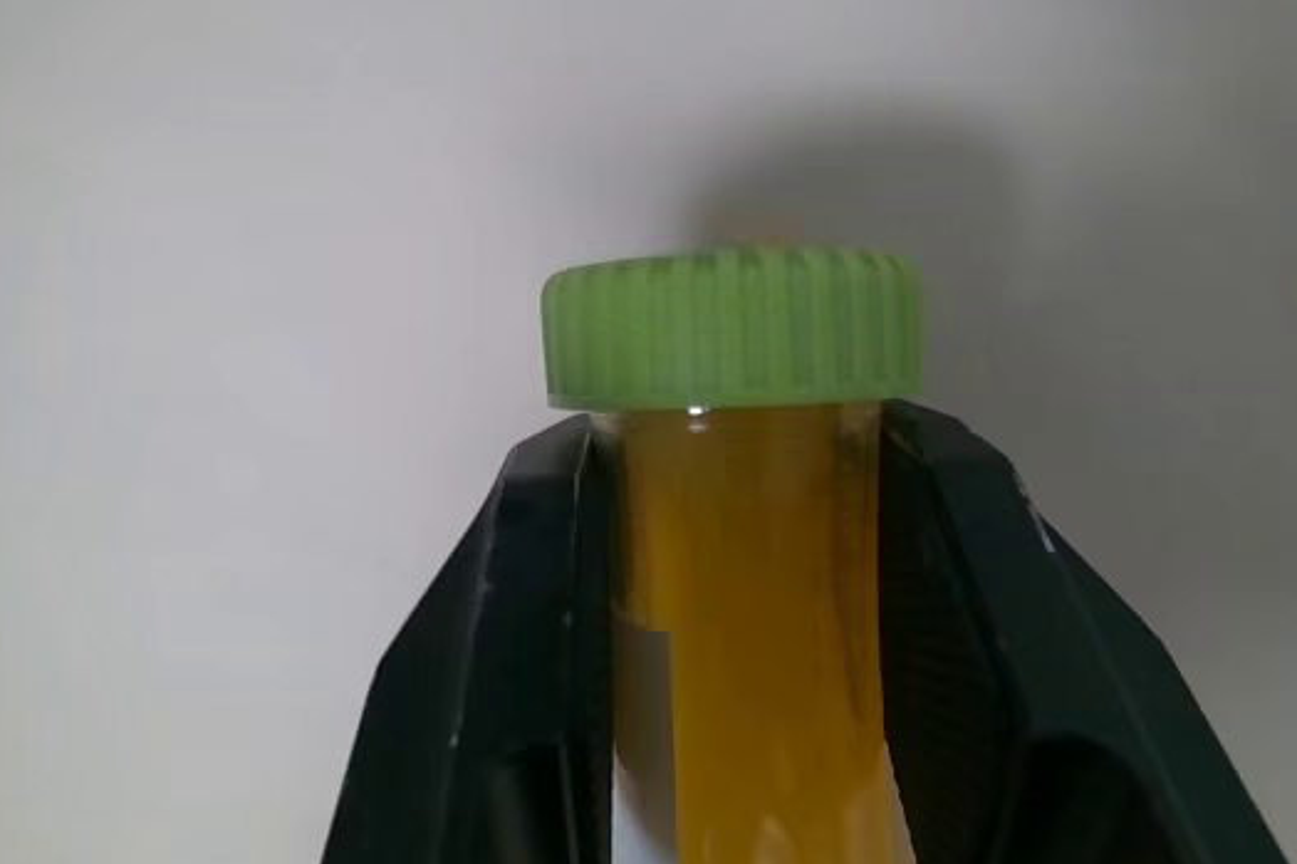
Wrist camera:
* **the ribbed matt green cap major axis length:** 3.2cm.
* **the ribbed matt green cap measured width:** 1.2cm.
